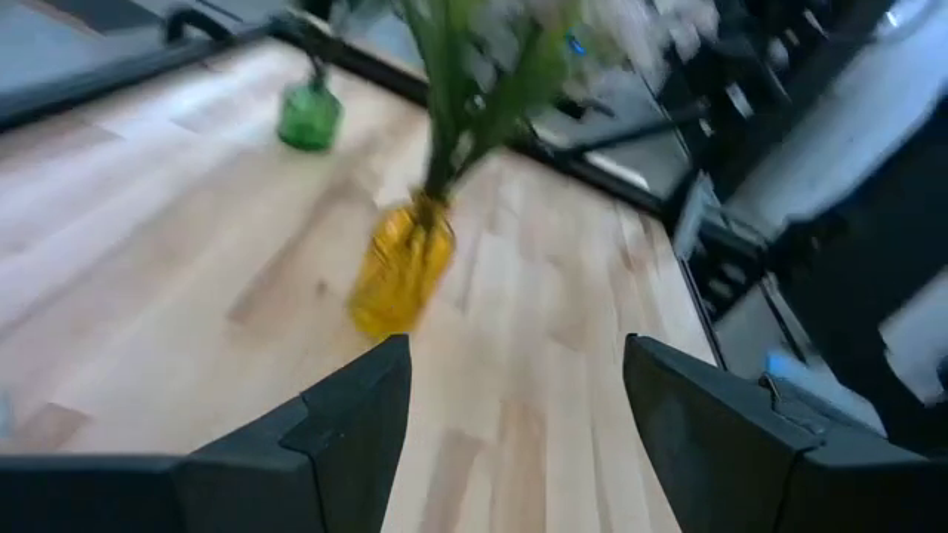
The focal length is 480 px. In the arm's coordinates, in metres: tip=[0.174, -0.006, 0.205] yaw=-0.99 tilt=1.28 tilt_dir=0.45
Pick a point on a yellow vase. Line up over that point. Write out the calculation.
Yellow vase: at (397, 274)
Where the gripper would land: below the picture
Error right in the picture ≈ -0.009 m
Error up in the picture ≈ 0.201 m
Picture right, in the arm's axes = (cos(yaw), sin(yaw)) = (cos(-0.99), sin(-0.99)) = (0.549, -0.836)
Picture up, in the arm's axes = (-sin(yaw), cos(yaw)) = (0.836, 0.549)
Move = error right × picture right + error up × picture up = -0.009 × (0.549, -0.836) + 0.201 × (0.836, 0.549) = (0.163, 0.118) m
Target = tip + move = (0.174, -0.006) + (0.163, 0.118) = (0.337, 0.112) m
Distance to move = √(0.163² + 0.118²) = 0.201 m
Lined up before moving (within 0.02 m)? 0.201 ≥ 0.02, so no
